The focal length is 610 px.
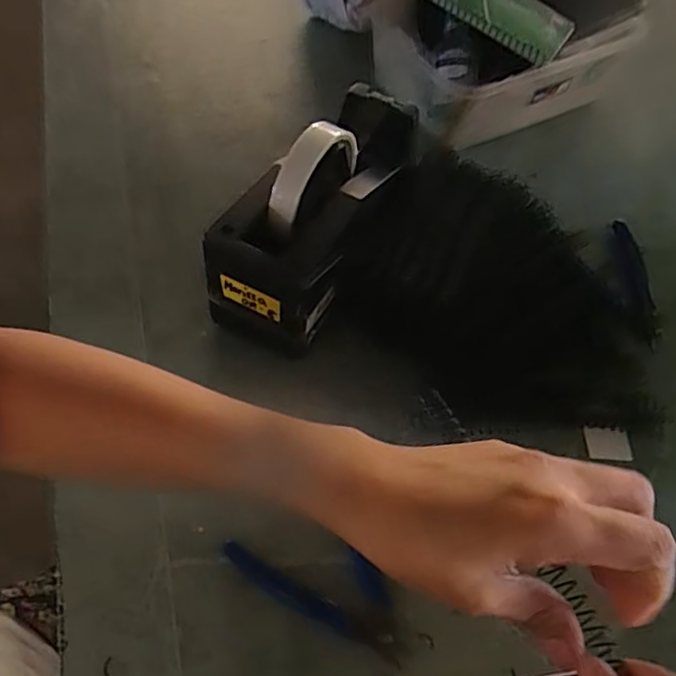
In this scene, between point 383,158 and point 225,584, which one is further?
point 383,158

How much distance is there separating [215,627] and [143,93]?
507 millimetres

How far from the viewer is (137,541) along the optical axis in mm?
356

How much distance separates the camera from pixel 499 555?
0.690 ft

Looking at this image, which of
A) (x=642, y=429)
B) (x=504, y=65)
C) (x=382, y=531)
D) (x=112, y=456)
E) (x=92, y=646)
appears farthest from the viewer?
(x=504, y=65)

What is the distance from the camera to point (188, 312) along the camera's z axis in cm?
45.7

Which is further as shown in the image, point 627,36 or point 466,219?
point 627,36

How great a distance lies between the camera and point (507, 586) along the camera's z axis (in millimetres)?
224

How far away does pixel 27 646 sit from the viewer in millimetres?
414

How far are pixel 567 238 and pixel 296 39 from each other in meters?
0.378

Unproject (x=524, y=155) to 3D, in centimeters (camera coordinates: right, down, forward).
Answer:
(17.1, -16.7, 61.0)

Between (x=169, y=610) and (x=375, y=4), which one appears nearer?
(x=169, y=610)

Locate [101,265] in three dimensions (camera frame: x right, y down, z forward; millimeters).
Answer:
(-190, -55, 483)

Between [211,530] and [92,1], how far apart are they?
2.035 ft

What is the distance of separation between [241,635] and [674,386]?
1.179 feet

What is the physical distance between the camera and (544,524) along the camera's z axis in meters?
0.206

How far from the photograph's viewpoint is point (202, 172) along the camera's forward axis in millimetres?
574

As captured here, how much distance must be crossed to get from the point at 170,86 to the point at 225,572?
485mm

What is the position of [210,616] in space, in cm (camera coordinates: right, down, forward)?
(-7.6, 16.4, 33.9)

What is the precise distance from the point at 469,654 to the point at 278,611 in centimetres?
11.4

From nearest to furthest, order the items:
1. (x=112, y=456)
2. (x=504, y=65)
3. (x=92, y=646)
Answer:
(x=112, y=456) → (x=92, y=646) → (x=504, y=65)

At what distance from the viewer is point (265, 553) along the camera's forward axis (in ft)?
1.177

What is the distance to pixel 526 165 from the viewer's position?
0.601 metres
